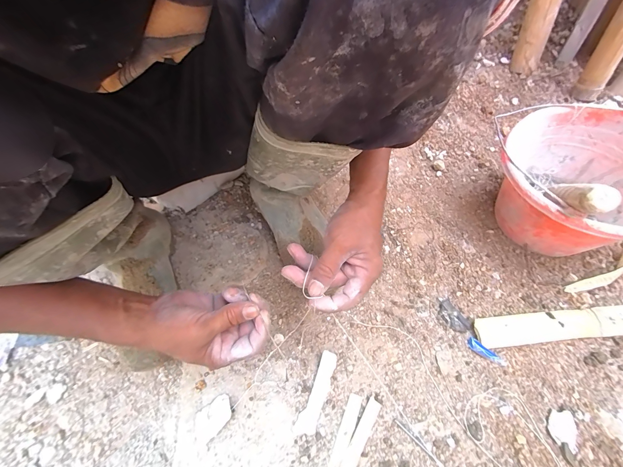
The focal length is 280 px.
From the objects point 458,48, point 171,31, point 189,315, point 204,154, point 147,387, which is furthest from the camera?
point 147,387

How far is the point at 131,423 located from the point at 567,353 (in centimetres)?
64.1

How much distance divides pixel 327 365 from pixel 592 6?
3.141 feet

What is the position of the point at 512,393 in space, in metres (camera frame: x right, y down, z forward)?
(0.275, 0.219, 0.380)

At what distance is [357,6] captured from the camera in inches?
4.68

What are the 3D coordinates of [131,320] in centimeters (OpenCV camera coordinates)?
(-17.6, 8.5, 27.1)

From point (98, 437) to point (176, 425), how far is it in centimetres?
12.6

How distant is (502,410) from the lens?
1.219 ft

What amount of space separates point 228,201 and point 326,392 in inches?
14.44

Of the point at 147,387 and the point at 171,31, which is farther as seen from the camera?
the point at 147,387

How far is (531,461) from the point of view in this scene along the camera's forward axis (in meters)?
0.343

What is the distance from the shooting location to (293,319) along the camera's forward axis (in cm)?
43.9

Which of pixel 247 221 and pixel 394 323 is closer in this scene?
pixel 394 323

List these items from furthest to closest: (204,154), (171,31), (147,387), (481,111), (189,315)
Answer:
(481,111) > (147,387) > (204,154) > (189,315) > (171,31)

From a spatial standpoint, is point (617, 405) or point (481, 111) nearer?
point (617, 405)

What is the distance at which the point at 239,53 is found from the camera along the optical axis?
170 mm

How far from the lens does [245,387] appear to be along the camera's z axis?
385 mm

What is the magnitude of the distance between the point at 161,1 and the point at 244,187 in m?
0.397

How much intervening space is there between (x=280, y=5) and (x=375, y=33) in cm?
4.5

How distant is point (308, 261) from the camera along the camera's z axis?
31.0 centimetres

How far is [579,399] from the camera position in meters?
0.367

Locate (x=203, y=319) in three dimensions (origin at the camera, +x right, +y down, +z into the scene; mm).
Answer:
(-106, 85, 274)

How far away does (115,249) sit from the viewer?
316mm
